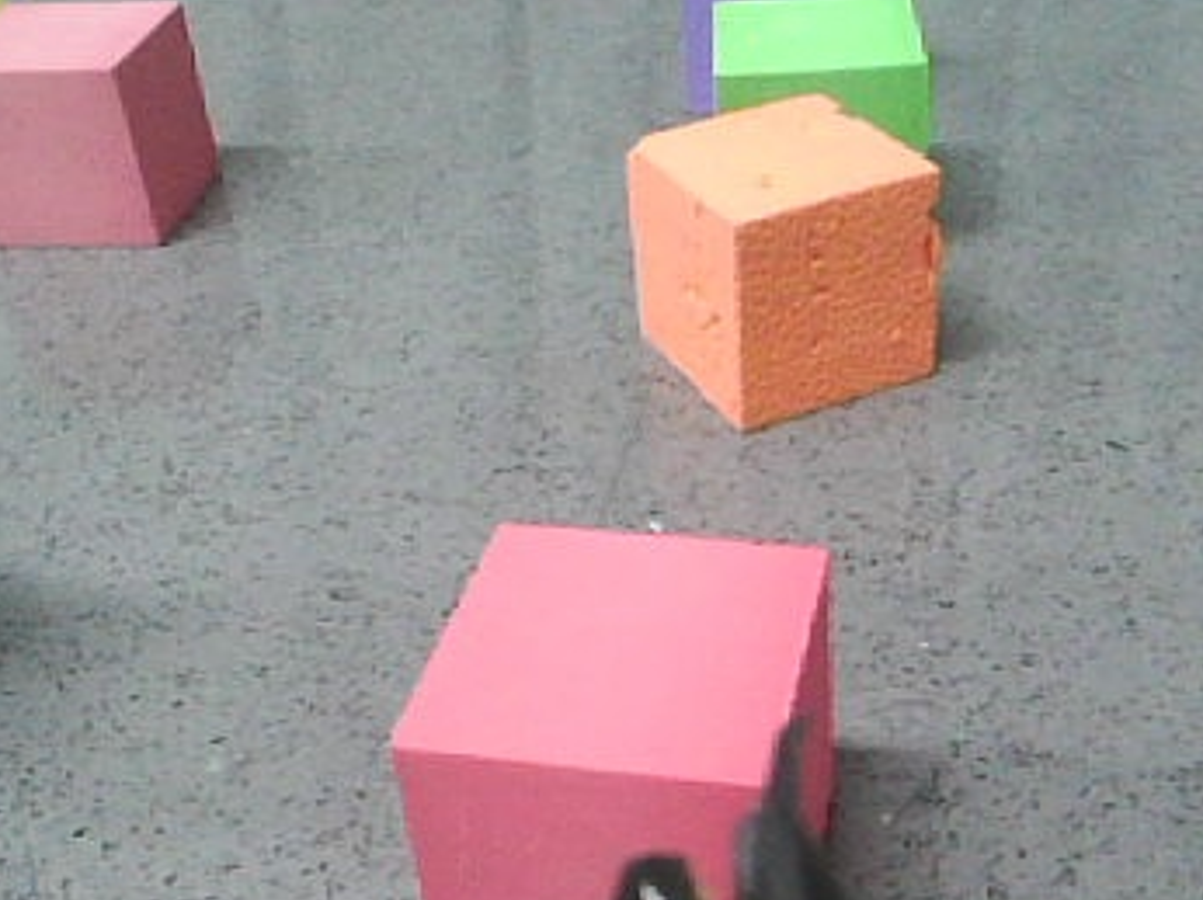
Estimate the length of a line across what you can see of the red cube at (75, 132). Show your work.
Physical size ≈ 7.7 cm
Edges: (71, 6), (79, 246)
Size in pixels = sqrt((79 - 71)^2 + (246 - 6)^2) = 240 px
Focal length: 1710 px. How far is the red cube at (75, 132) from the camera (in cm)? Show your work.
Distance = focal length * physical size / size in pixels = 1710 * 7.7 / 240 = 54.9 cm
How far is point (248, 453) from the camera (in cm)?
45.1
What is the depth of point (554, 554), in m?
0.307
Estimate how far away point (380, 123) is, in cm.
62.9
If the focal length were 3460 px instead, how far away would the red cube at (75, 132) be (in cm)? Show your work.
Distance = focal length * physical size / size in pixels = 3460 * 7.7 / 240 = 111.0 cm
